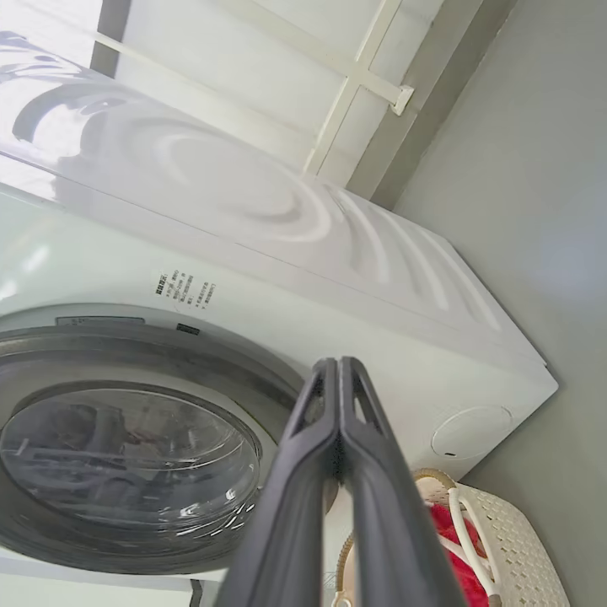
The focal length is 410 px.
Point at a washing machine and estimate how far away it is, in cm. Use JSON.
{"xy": [79, 283], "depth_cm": 36.4}
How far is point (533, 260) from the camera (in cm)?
69.5
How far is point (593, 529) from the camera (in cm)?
47.5
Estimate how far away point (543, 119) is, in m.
0.768
